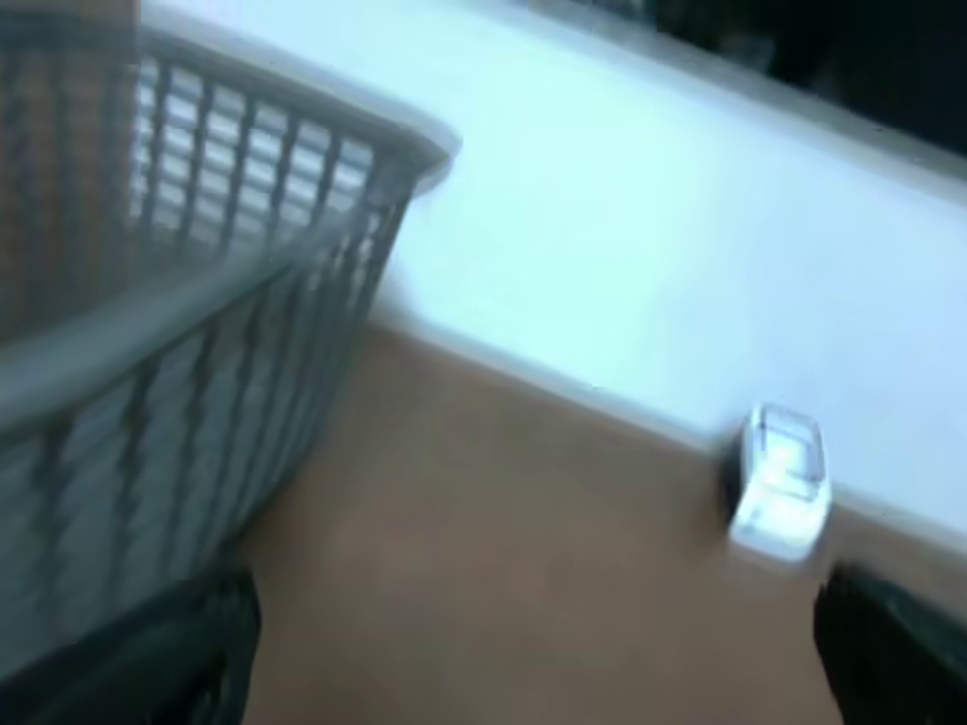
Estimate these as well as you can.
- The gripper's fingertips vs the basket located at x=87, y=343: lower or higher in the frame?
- Lower
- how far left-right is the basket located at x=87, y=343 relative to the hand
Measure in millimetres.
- 117mm to the left
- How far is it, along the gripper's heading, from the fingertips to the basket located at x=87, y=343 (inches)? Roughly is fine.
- About 3in
